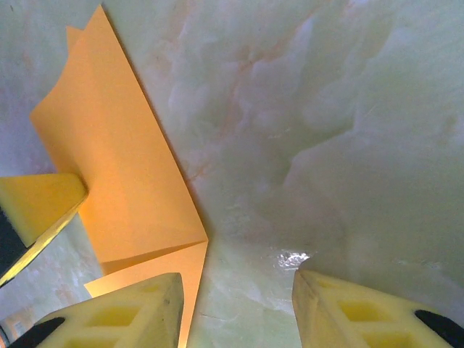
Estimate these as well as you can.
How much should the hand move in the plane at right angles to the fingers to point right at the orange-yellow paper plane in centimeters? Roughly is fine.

left: 7, up: 4

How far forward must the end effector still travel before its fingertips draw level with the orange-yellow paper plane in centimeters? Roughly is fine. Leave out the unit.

6

